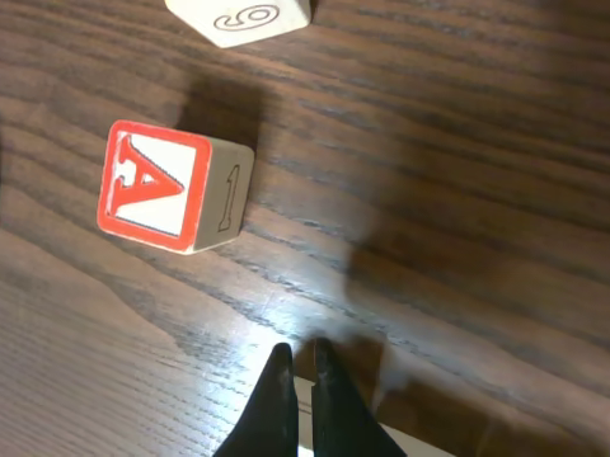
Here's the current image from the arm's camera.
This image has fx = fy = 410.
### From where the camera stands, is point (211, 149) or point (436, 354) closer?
Point (211, 149).

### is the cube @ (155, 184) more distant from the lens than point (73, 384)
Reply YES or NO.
NO

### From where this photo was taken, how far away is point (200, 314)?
5.4 inches or so.

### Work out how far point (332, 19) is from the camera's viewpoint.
That's 4.6 inches.

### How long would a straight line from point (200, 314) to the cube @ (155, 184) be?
Somewhere around 2.1 inches.

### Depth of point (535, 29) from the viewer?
Estimated at 4.2 inches.

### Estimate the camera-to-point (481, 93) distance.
4.3 inches.

